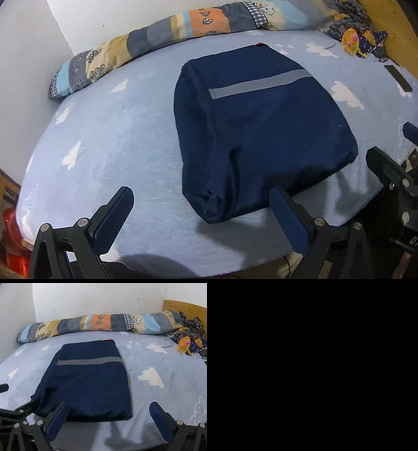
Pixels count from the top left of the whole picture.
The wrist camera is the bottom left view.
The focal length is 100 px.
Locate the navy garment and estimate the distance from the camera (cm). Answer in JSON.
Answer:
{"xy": [87, 382], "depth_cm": 24.2}

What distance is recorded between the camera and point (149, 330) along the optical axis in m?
0.645

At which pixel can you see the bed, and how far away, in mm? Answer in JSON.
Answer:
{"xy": [177, 392], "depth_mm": 230}

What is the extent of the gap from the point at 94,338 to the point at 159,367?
0.437m

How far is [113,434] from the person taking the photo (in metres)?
0.173

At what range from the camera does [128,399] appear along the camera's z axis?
208 millimetres

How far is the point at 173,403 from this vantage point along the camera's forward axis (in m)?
0.203

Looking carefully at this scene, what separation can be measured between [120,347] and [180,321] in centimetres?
57.8

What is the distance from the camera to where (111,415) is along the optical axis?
0.575ft

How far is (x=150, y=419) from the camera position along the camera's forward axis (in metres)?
0.184

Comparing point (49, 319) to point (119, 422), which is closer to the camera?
point (119, 422)

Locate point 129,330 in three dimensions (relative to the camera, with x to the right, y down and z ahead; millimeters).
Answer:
(214, -313, 747)

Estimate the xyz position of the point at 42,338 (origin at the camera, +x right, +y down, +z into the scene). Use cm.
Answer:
(-60.0, -28.6, 78.6)

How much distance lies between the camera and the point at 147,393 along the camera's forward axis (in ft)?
0.803

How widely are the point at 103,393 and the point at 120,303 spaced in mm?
1215

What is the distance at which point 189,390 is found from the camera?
22.5 centimetres

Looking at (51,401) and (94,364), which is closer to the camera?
(51,401)

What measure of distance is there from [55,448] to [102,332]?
0.741 meters

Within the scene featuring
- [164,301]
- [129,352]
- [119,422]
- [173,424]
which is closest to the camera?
[173,424]
